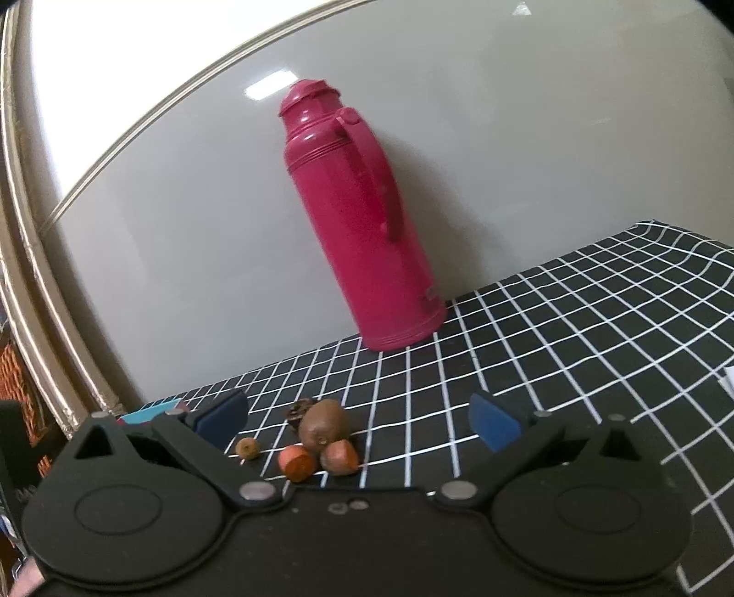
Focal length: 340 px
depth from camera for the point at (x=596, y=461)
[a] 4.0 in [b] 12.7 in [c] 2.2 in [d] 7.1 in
[c] 2.2 in
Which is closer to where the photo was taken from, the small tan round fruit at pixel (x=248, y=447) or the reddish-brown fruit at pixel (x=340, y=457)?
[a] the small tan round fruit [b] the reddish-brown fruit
[b] the reddish-brown fruit
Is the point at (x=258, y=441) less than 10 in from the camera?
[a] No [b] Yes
[a] No
